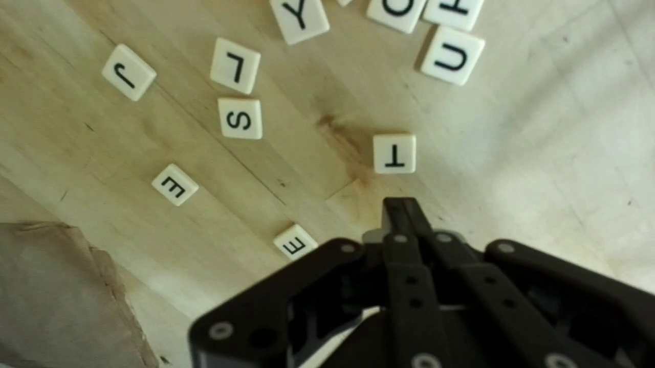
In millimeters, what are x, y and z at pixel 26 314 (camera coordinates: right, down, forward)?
(-222, 94, 275)

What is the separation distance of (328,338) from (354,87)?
10.1 cm

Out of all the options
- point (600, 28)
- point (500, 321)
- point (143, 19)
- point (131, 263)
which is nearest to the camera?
point (500, 321)

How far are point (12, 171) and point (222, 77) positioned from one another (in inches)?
5.83

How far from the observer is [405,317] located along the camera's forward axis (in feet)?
0.270

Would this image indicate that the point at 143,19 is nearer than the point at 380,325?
No

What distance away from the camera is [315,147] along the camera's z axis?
17.9 cm

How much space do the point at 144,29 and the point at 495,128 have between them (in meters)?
0.157

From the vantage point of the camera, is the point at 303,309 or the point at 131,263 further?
the point at 131,263

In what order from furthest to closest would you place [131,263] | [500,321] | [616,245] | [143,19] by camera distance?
1. [131,263]
2. [616,245]
3. [143,19]
4. [500,321]

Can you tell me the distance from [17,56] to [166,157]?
7.9cm

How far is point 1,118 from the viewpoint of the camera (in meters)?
0.195

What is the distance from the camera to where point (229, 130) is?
176mm

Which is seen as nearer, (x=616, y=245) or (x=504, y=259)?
(x=504, y=259)

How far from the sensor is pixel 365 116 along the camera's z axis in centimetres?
16.8

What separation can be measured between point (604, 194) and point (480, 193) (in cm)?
5.4

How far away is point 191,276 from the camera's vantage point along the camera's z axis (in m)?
0.238

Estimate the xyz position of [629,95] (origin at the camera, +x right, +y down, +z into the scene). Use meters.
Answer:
(0.118, -0.035, 0.148)

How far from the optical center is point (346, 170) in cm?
18.3

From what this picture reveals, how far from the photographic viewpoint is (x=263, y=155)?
0.606 ft

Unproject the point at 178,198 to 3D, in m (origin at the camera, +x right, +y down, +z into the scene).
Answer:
(-0.081, 0.007, 0.201)

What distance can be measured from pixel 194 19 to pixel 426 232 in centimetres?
12.7

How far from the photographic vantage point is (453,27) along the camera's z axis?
5.56 inches
